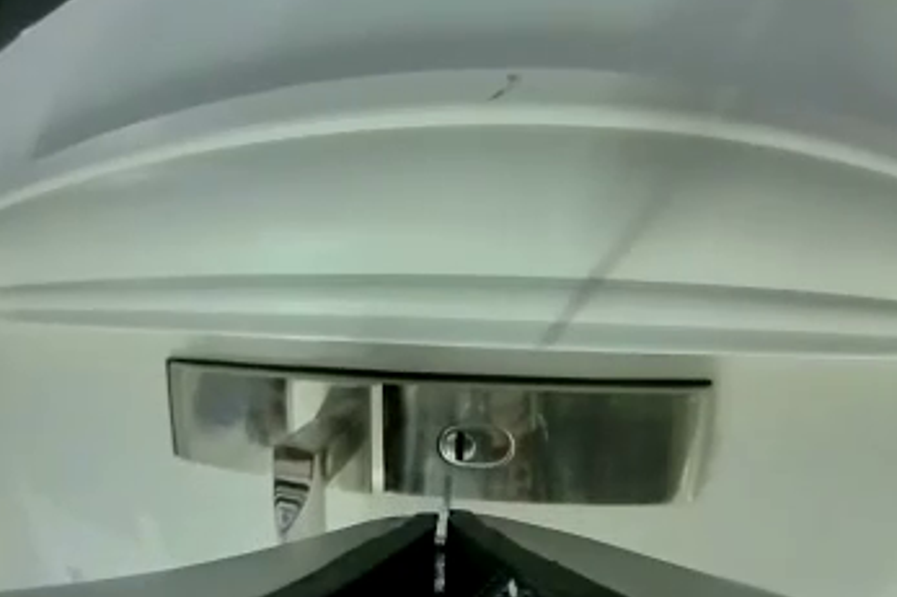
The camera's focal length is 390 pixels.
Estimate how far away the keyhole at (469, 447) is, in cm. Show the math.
True size ≈ 3.9 cm
Edge pixels: (438, 447), (513, 447)
Size in the image = 513 - 438 = 75 px
Depth = focal length · true size / size in the image = 390 · 3.9 / 75 = 20.3 cm
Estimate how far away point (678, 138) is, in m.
0.132
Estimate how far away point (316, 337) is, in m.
0.190
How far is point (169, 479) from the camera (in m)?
0.247
